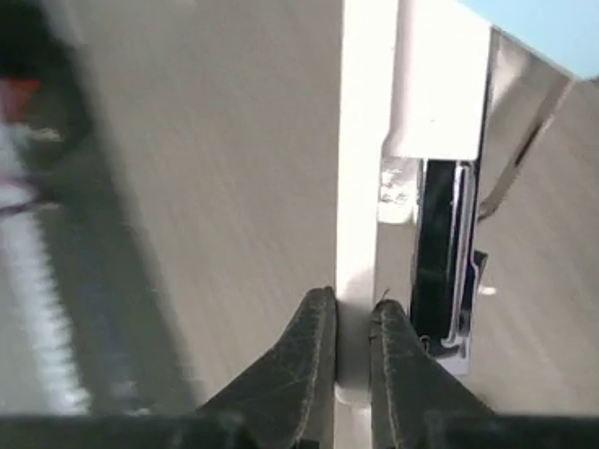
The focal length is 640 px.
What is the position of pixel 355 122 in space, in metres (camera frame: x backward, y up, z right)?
(-0.120, 0.019, 0.011)

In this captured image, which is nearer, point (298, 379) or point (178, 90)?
point (298, 379)

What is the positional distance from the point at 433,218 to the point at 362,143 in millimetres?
23

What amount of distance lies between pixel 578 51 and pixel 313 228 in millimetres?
246

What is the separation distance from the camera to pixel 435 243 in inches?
5.18

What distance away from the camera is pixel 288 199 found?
35.9 cm

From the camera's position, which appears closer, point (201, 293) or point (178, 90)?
point (201, 293)

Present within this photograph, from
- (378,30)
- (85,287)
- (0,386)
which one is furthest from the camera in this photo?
(0,386)

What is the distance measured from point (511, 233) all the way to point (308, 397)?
21.9cm

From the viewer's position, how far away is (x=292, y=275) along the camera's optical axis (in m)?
0.353

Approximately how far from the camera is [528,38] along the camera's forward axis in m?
0.108

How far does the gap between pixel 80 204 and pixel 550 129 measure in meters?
0.329

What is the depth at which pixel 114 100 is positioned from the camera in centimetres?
45.6

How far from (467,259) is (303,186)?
0.736 ft

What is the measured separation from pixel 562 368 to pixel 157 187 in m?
0.273

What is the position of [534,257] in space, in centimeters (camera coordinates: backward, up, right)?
(-27.5, -1.5, 10.5)

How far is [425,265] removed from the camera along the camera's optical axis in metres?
0.134

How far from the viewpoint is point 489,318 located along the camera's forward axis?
0.285 meters

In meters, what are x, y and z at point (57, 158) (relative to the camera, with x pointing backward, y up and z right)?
(-0.487, 0.048, -0.176)

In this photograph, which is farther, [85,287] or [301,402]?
[85,287]

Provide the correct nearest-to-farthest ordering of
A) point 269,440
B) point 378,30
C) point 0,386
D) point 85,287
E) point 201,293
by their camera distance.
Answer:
point 269,440, point 378,30, point 201,293, point 85,287, point 0,386

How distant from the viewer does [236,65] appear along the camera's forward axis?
15.38 inches

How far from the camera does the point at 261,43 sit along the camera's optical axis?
14.97 inches
